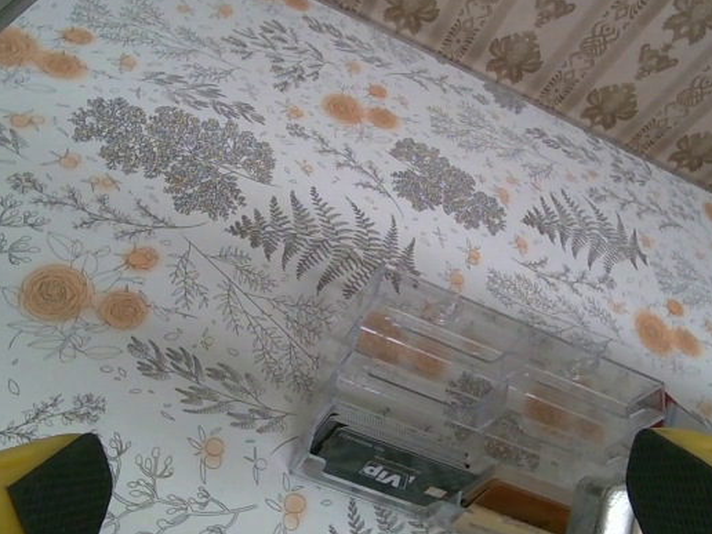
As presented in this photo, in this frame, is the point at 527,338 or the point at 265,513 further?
the point at 527,338

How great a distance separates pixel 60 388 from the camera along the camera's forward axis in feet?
0.995

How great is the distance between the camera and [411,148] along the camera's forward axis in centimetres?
52.3

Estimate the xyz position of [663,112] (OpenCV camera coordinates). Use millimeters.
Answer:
(385, -194, 666)

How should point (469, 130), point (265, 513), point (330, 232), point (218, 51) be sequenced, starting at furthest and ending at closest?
point (469, 130) → point (218, 51) → point (330, 232) → point (265, 513)

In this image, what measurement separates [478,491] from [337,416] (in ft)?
0.325

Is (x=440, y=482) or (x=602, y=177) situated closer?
(x=440, y=482)

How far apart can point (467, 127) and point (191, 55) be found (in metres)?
0.286

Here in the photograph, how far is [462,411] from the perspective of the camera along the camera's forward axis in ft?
1.283

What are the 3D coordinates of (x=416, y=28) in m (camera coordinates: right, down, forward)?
(0.072, -0.288, 0.643)

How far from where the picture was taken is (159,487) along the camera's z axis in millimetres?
296

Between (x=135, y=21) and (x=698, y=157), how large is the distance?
697 mm

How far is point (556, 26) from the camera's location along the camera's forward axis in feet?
1.996

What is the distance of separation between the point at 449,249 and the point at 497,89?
10.67 inches

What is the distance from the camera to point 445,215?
0.490m

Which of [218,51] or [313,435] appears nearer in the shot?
[313,435]

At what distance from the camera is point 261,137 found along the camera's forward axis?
458 mm

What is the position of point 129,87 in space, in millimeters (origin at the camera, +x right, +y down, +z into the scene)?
(-185, -146, 433)

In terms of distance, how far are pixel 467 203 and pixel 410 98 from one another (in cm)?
13.7

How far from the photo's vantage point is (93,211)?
0.367m

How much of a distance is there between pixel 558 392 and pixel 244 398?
0.824 ft

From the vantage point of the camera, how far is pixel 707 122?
26.17 inches

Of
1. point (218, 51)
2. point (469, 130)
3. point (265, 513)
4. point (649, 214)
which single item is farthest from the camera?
point (649, 214)
